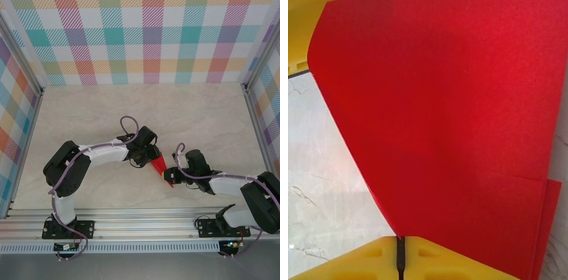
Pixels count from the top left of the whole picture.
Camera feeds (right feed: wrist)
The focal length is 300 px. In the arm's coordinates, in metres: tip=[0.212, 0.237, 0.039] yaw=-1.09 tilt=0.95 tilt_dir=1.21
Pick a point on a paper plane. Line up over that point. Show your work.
Paper plane: pixel (462, 108)
Going straight down, the gripper lands at: (450, 243)
Offset right in the picture ≈ 0.010 m
Offset up in the picture ≈ 0.049 m
Picture right, in the arm's axes = (cos(yaw), sin(yaw)) = (cos(-1.09), sin(-1.09)) = (0.462, -0.887)
Picture up, in the arm's axes = (-sin(yaw), cos(yaw)) = (0.887, 0.462)
Move = offset right * picture right + offset up * picture up = 0.010 * (0.462, -0.887) + 0.049 * (0.887, 0.462) = (0.048, 0.014) m
Goal = tip + move = (0.212, 0.237) + (0.048, 0.014) = (0.260, 0.251) m
Length of the move = sqrt(0.048^2 + 0.014^2) = 0.050 m
Already lined up (within 0.02 m)? 0.050 >= 0.02, so no
